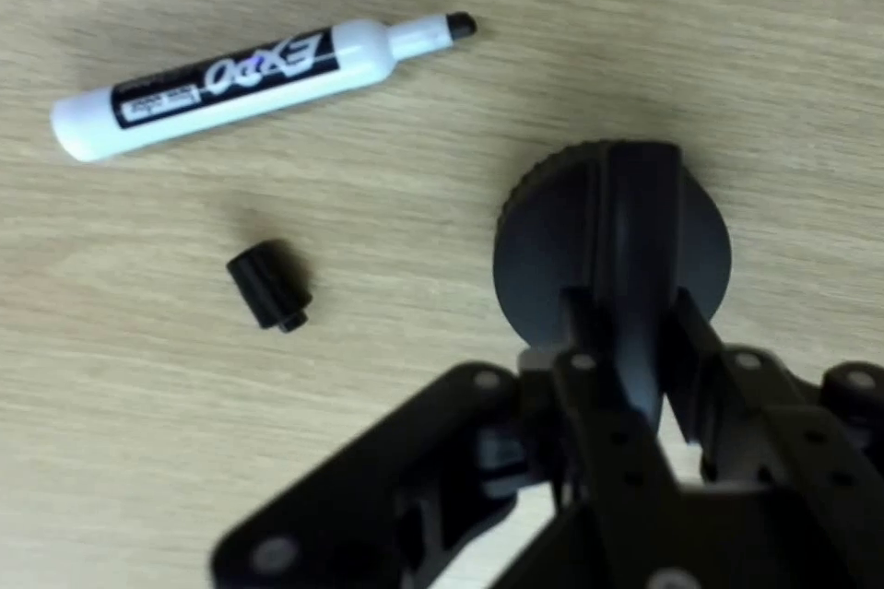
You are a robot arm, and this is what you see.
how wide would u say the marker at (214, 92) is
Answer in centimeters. 1.6
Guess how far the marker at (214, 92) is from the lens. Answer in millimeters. 178
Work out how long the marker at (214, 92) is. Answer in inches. 4.6
